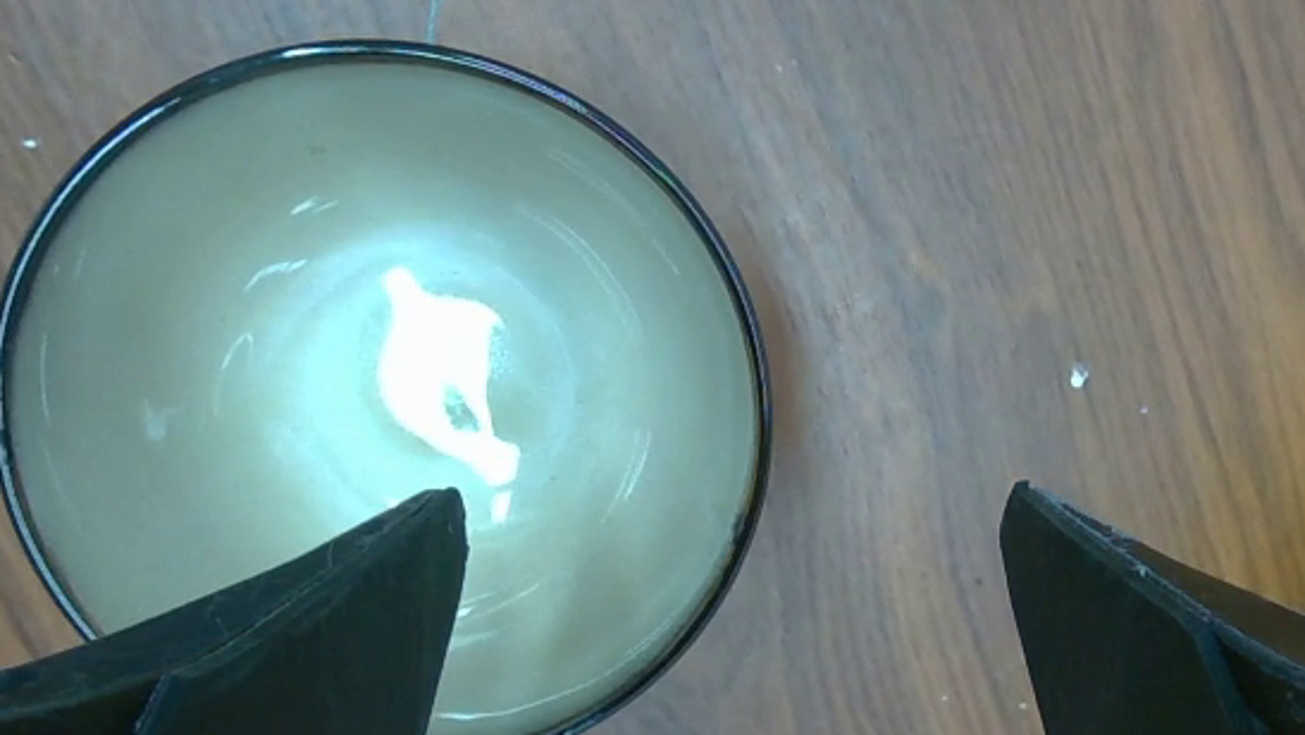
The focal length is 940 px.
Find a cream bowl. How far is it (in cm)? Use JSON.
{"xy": [351, 278], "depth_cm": 20.1}
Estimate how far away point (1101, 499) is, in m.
0.25
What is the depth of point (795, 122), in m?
0.22
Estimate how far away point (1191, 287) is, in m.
0.24
